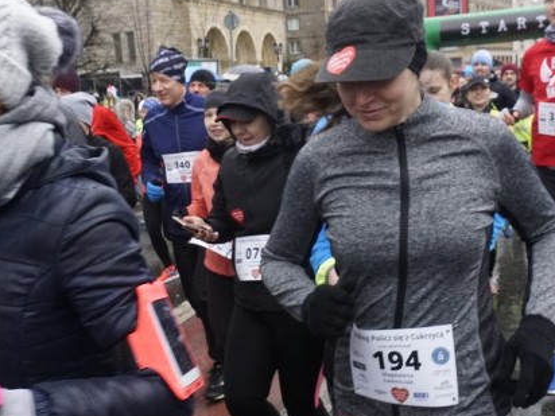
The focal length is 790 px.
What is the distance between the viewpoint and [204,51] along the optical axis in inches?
2258

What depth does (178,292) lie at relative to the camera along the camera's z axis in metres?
7.90

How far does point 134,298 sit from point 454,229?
899 millimetres

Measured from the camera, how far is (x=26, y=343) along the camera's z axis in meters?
1.64

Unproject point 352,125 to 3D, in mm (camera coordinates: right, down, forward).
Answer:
(215, -237, 2287)

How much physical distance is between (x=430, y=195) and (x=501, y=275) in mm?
5700

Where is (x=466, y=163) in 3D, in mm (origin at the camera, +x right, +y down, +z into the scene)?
(513, -121, 2157)

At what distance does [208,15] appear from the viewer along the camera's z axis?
62302 millimetres

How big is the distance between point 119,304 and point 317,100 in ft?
4.92

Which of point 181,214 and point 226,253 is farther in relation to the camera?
point 181,214

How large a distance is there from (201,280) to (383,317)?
330 cm

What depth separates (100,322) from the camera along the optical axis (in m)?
1.60

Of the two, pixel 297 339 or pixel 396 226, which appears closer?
pixel 396 226

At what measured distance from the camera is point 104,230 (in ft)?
5.36

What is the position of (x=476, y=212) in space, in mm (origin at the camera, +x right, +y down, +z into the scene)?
(531, 11, 2127)

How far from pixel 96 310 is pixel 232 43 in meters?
62.3

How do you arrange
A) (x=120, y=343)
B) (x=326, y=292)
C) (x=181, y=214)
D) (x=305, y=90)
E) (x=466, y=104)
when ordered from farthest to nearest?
(x=466, y=104)
(x=181, y=214)
(x=305, y=90)
(x=326, y=292)
(x=120, y=343)

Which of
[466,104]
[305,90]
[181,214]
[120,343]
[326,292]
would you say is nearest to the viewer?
[120,343]

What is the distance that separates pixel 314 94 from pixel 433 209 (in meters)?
0.94

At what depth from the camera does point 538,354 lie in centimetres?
209

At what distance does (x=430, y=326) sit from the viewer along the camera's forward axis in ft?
7.02

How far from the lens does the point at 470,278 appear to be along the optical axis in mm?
2166

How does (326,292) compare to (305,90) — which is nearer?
(326,292)
